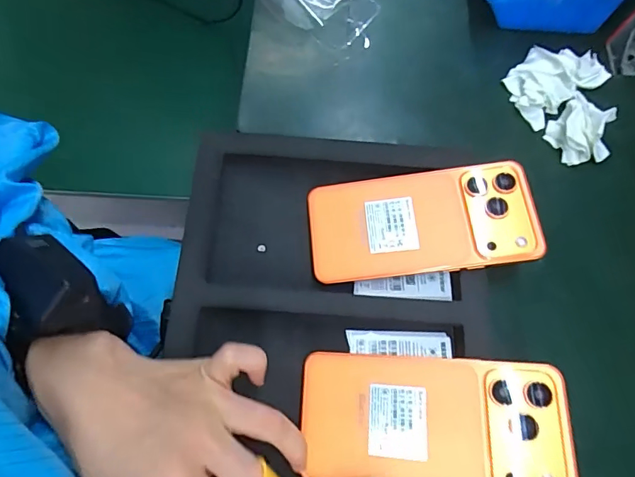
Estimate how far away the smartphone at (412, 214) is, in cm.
33.3
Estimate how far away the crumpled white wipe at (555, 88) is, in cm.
41.5
